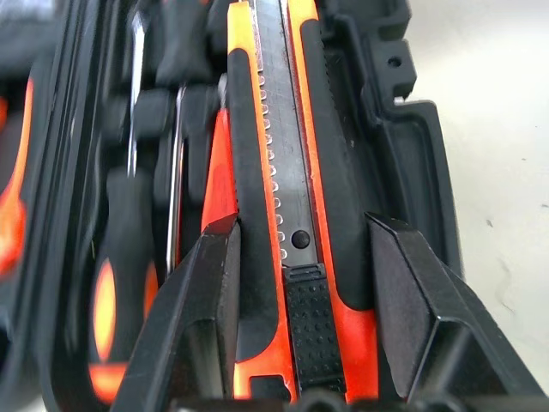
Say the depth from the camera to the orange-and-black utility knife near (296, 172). Somewhere near 9.7 centimeters.
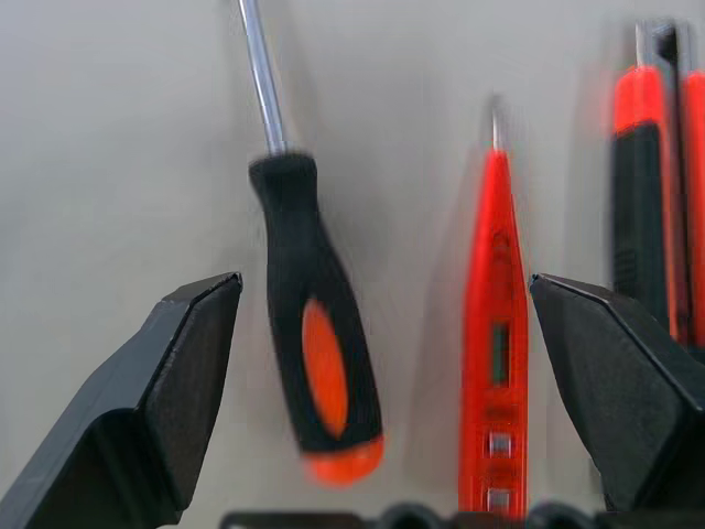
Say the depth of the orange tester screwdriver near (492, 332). Somewhere near 11.3 centimeters.
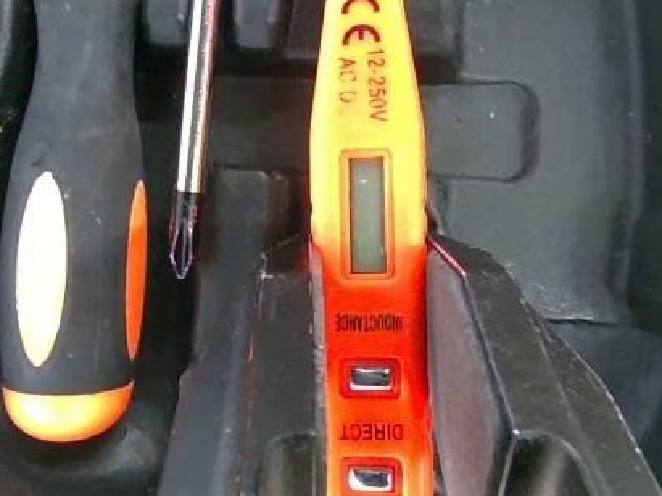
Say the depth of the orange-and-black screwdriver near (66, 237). Somewhere near 9.5 centimeters.
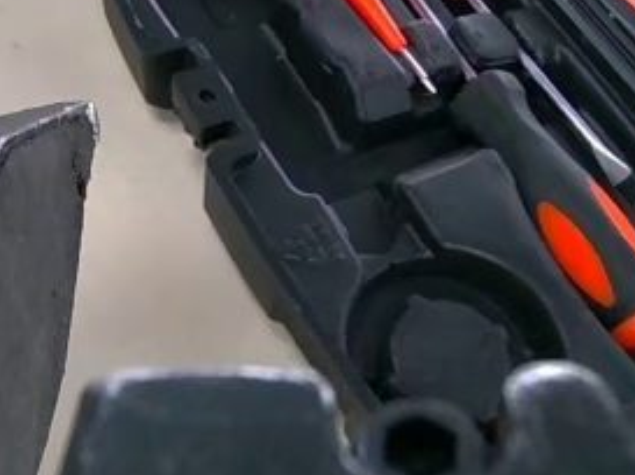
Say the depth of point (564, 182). Somewhere near 25.9 centimeters.
